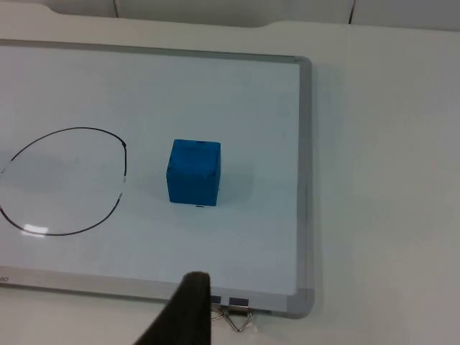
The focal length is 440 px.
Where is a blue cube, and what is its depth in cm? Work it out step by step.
Location: (195, 173)
Endpoints: (190, 204), (196, 140)
Size in pixels = √((196 - 190)² + (204 - 140)²) = 64 px
Real size ≈ 6.8 cm
Depth = focal length × real size / size in pixels = 440 × 6.8 / 64 = 46.8 cm
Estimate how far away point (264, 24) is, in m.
0.737
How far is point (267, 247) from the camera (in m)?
0.433
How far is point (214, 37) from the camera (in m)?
0.686
